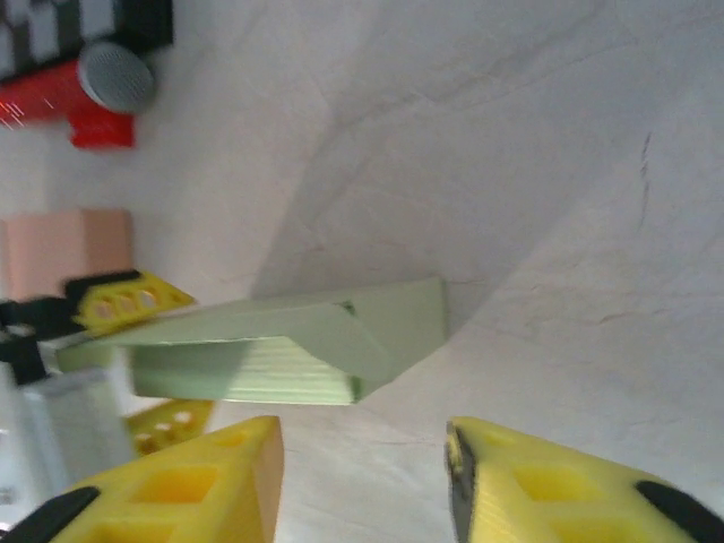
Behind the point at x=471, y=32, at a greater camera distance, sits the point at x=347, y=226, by 5 cm.
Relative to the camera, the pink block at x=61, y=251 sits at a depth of 39 cm.
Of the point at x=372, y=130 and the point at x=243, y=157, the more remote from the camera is the point at x=243, y=157.
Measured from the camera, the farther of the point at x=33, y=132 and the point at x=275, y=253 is the point at x=33, y=132.
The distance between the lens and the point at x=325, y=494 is 31 cm.
